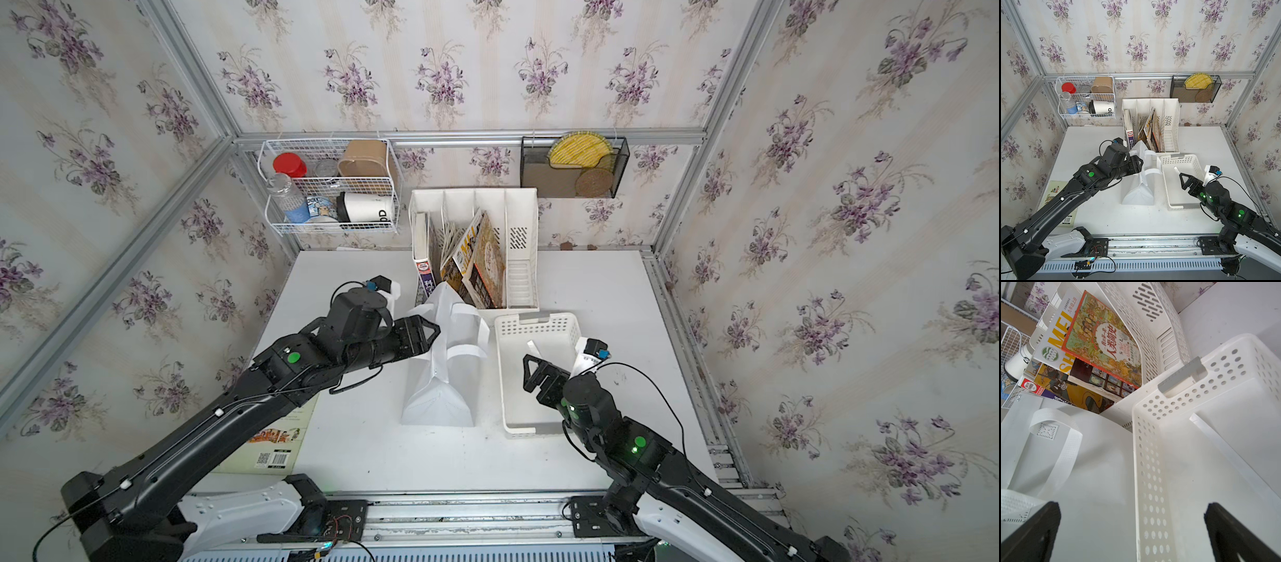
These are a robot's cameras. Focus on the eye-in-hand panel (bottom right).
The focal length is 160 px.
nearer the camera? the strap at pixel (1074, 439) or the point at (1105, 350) The strap at pixel (1074, 439), by the look of it.
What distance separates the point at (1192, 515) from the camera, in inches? I'd say 9.7 inches.
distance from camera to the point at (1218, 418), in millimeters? The camera is 280 millimeters from the point at (1218, 418).
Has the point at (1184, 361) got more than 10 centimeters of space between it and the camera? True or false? True
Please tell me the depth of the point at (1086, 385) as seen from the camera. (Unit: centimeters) That's 30.9 centimeters.
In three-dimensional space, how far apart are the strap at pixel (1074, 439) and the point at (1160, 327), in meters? The distance is about 0.400 meters.
